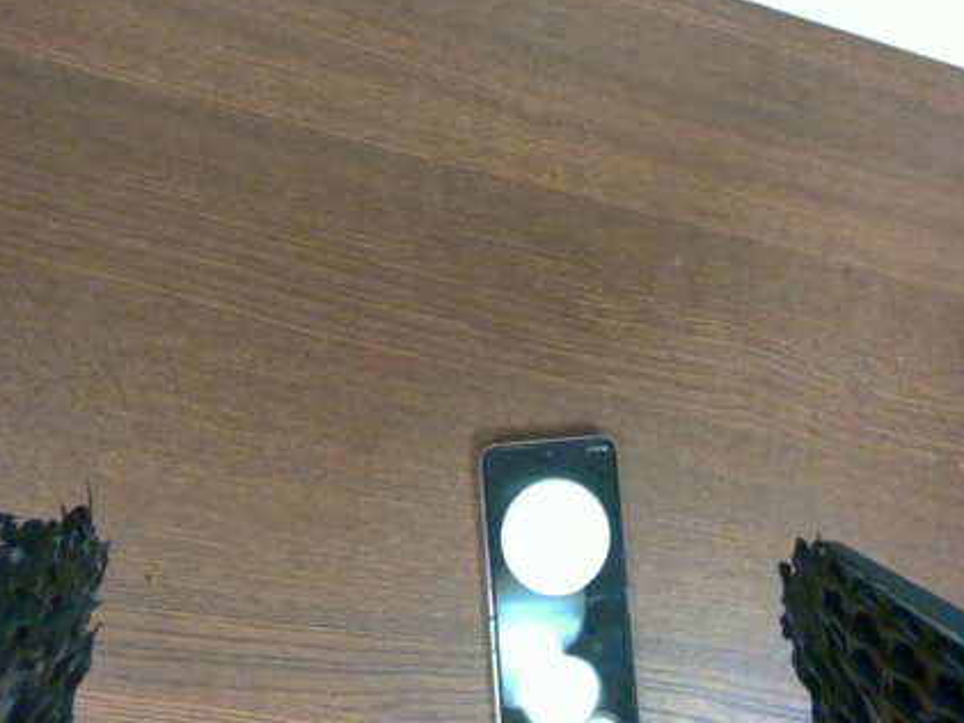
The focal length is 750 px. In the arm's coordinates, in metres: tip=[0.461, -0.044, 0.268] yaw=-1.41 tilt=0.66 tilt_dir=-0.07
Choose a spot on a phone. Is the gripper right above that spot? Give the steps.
Phone: pixel (550, 479)
Going straight down, the gripper lands at: (351, 480)
Offset right in the picture ~ 0.098 m
Offset up in the picture ~ 0.001 m
Picture right, in the arm's axes = (cos(yaw), sin(yaw)) = (cos(-1.41), sin(-1.41)) = (0.160, -0.987)
Picture up, in the arm's axes = (-sin(yaw), cos(yaw)) = (0.987, 0.160)
Move = offset right * picture right + offset up * picture up = 0.098 * (0.160, -0.987) + 0.001 * (0.987, 0.160) = (0.017, -0.097) m
Goal = tip + move = (0.461, -0.044) + (0.017, -0.097) = (0.478, -0.141) m
Length of the move = sqrt(0.017**2 + (-0.097)**2) = 0.098 m
Lined up (within 0.02 m)? 0.098 >= 0.02, so no
